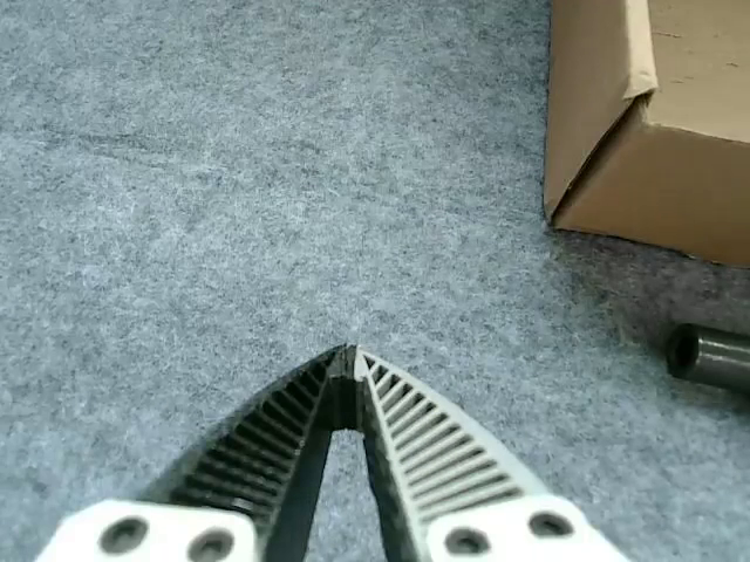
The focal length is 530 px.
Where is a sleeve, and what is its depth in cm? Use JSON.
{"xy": [709, 355], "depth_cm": 15.6}
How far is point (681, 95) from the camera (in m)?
0.209
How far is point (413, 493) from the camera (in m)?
0.082
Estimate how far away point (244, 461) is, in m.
0.087
